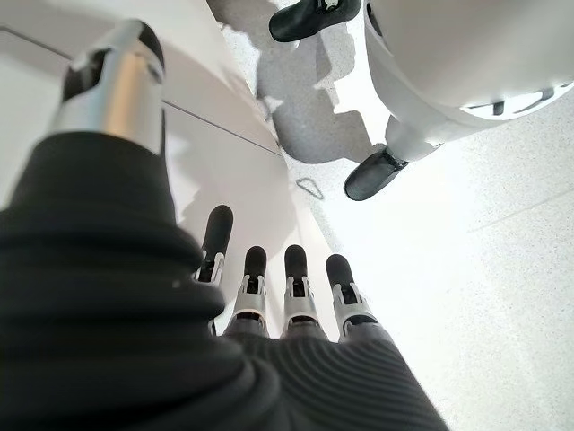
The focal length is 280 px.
### How far does the camera sit from the surface at <381, 192>? Answer in cm. Tell me briefly.
It's roughly 56.2 centimetres from the lens.

### For this image, determine the depth of the surface at <116, 65>. Answer in cm. Tell me briefly.
It's roughly 7.0 centimetres from the lens.

### Estimate, in the real 3D scene, the distance from the surface at <442, 254> to the surface at <101, 123>. Answer in cm. Tell me briefly.
Best guess: 60.6 centimetres.

